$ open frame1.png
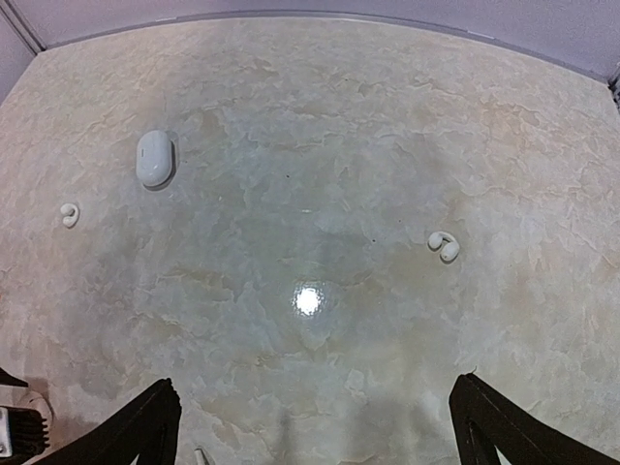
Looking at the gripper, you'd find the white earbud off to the right in this shot.
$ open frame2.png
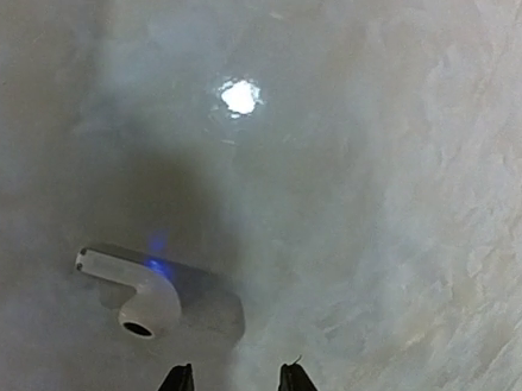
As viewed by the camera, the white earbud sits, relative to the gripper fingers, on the left.
